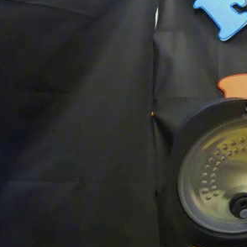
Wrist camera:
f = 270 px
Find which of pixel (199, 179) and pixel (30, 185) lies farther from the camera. pixel (30, 185)
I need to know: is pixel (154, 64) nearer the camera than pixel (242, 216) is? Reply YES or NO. NO
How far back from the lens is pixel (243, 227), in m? 0.348 meters
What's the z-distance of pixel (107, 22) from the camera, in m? 1.024 meters
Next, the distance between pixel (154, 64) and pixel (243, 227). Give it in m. 0.898 meters
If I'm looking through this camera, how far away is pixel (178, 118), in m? 0.985 meters
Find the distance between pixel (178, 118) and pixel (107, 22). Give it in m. 0.528 meters
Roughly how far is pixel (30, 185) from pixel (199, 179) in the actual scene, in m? 0.621 meters
